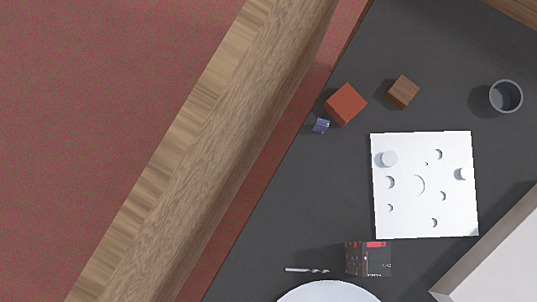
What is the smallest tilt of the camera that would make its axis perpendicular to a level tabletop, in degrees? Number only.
8
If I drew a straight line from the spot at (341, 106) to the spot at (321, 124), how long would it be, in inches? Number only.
1.8
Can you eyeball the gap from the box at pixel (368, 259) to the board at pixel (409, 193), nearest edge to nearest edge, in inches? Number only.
0.3
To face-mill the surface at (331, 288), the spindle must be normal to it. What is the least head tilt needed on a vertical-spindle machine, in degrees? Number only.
18
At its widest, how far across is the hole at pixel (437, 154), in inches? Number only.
0.6
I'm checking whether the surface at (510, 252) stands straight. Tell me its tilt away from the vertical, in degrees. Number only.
90
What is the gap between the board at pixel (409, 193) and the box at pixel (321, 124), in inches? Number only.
2.7
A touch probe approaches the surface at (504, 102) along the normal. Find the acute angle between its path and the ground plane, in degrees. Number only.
89
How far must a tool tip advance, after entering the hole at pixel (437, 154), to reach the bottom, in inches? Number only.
0.3
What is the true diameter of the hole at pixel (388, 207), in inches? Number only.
0.5
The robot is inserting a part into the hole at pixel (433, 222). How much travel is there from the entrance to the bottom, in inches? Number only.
0.3
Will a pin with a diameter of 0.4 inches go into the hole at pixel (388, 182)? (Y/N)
Y.
